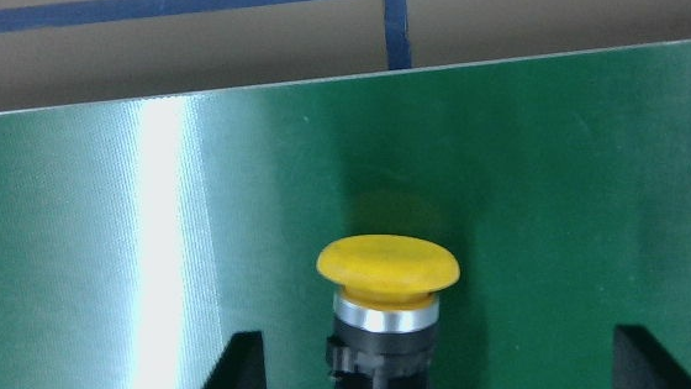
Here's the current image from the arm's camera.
> whats the distance gripper tips -> the yellow button at <386, 288>
Reply in plain English.
Right now, the yellow button at <386, 288> is 21 millimetres from the gripper tips.
